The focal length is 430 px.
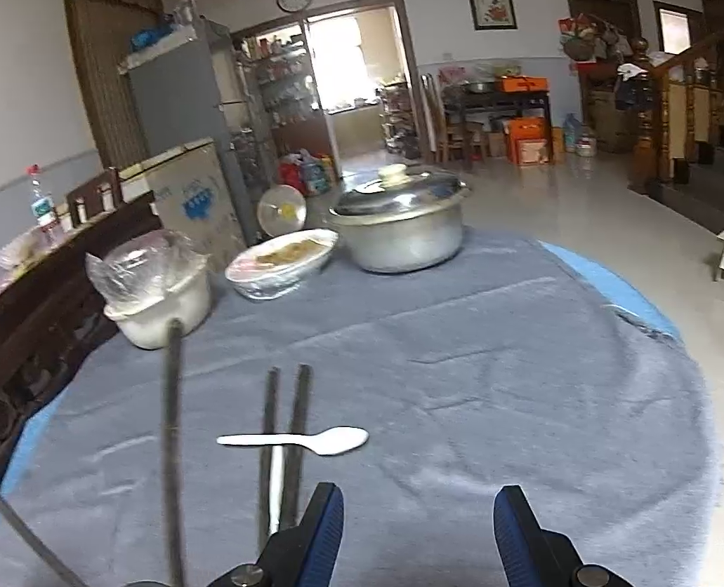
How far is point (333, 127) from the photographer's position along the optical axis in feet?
15.935

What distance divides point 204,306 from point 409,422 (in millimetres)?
424

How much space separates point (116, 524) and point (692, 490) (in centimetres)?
48.0

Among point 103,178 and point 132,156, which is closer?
point 103,178

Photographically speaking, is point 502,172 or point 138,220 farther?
point 502,172

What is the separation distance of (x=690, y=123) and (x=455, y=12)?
2706 millimetres

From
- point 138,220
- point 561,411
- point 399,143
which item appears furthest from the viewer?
point 399,143

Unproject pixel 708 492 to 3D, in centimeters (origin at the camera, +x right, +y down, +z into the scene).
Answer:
(24.0, 12.6, 20.3)

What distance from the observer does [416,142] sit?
4.780 metres

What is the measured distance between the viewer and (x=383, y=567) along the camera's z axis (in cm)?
23.2

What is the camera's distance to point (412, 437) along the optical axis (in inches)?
13.06

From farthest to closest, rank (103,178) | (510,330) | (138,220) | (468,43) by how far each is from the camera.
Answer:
(468,43) → (103,178) → (138,220) → (510,330)

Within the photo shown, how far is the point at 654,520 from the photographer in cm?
20.3

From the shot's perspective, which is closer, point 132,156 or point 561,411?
point 561,411

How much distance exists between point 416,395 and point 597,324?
21.1cm

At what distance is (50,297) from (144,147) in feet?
8.607

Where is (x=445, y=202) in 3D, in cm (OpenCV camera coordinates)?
(10.8, -12.5, 56.6)

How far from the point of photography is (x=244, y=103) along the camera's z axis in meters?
3.347

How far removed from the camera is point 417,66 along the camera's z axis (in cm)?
417.2

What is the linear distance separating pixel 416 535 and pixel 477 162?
4.373 m

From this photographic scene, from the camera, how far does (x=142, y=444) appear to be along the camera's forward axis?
0.407 meters

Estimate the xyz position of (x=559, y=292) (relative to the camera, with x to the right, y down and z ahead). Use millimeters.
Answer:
(233, -7, 478)

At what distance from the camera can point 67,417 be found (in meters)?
0.503
